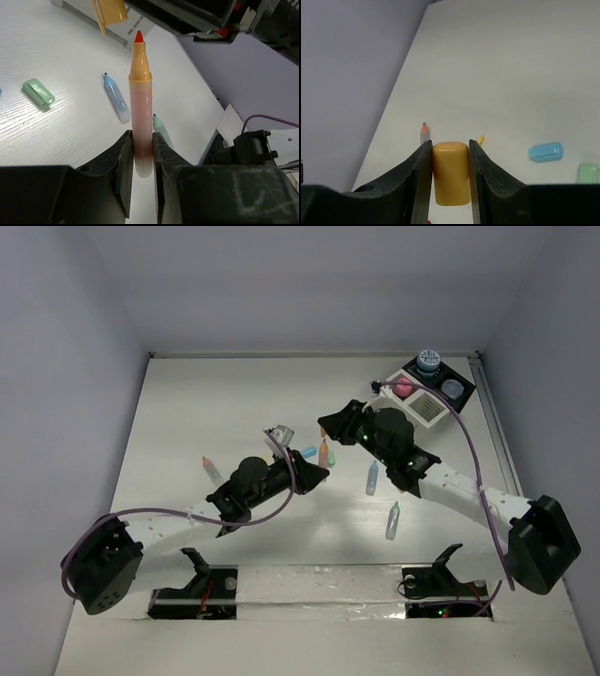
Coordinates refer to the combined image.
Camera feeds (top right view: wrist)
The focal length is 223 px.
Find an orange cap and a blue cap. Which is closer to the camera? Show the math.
Orange cap: pixel (450, 172), depth ≈ 13.6 cm
Blue cap: pixel (546, 152), depth ≈ 31.2 cm
Depths: 13.6 < 31.2
Closer to the camera: orange cap
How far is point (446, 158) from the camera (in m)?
0.135
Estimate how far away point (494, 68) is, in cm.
45.4
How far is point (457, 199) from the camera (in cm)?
14.0
